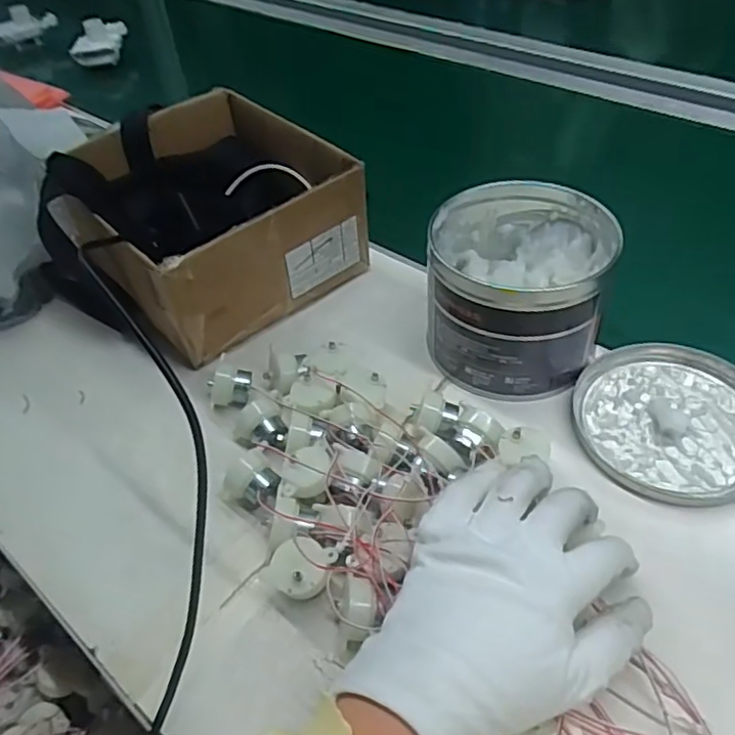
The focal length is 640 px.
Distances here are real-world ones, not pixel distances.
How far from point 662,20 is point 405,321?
1432 mm

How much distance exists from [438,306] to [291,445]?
14.0cm

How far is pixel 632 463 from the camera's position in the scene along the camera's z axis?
418 mm

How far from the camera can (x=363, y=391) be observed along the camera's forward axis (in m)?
0.436

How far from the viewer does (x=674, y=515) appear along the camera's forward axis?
0.387 m

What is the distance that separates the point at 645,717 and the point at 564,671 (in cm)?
7.1

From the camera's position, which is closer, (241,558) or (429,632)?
(429,632)

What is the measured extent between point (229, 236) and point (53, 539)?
230 mm

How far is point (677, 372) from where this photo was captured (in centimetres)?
46.8

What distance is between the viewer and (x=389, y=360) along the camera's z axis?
1.580 feet

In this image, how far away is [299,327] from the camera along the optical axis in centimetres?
52.9

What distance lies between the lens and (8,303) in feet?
1.797

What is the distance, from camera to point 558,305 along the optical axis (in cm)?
42.7

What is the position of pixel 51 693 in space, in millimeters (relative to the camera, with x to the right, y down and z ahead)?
(-217, 224, 439)

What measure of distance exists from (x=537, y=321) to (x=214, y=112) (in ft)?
1.190

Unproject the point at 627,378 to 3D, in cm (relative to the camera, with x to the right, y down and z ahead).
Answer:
(18.9, 0.8, 46.7)

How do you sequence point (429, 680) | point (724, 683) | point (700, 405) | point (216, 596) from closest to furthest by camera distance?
point (429, 680) → point (724, 683) → point (216, 596) → point (700, 405)

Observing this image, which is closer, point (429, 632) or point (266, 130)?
point (429, 632)

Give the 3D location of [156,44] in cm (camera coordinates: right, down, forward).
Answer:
(-47.4, -72.4, 143.4)

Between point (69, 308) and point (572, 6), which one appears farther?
point (572, 6)

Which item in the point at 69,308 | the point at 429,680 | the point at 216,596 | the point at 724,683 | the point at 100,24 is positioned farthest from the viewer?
the point at 100,24

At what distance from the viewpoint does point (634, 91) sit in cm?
80.1

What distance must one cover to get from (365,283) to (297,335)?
0.083 meters
